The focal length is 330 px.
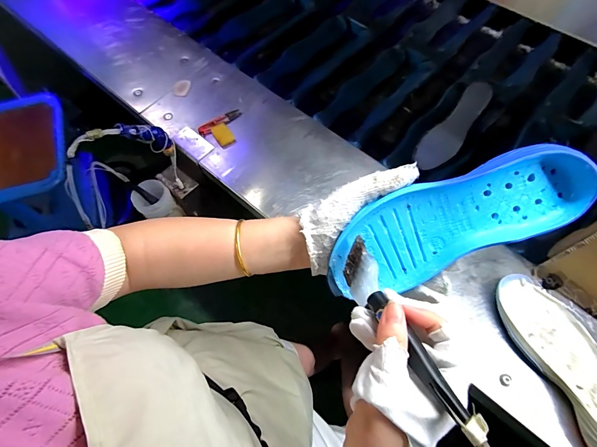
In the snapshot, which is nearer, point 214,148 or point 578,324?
point 578,324

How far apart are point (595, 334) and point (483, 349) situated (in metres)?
0.18

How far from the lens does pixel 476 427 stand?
0.20 m

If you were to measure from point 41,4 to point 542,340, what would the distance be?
1.51m

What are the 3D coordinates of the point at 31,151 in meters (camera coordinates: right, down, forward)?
(-0.779, -0.210, 0.959)

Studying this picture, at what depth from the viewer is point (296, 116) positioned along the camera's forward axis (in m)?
0.72

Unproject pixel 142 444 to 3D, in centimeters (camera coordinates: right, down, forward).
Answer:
(-9.1, 12.8, 19.1)

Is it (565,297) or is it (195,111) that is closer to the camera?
(565,297)

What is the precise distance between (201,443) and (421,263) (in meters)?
0.24

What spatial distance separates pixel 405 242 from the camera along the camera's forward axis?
320 millimetres

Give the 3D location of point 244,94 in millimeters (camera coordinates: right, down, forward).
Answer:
(-121, -292, 743)

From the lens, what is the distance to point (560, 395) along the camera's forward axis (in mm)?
491

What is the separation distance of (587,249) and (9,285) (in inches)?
27.19

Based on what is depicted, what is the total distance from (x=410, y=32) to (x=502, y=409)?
36.71 inches

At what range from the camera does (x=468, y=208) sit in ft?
1.01

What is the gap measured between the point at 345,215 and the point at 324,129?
432mm

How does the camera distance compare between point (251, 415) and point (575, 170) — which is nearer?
point (575, 170)

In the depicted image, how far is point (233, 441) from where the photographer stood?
0.803 feet

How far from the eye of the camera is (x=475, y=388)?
0.49m

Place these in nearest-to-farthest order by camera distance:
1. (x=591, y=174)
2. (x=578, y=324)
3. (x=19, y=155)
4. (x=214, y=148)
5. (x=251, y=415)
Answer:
(x=591, y=174), (x=251, y=415), (x=578, y=324), (x=214, y=148), (x=19, y=155)

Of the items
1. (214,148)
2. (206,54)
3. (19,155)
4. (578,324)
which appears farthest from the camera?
(19,155)

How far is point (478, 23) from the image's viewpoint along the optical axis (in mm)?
933

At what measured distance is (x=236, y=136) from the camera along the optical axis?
27.12 inches
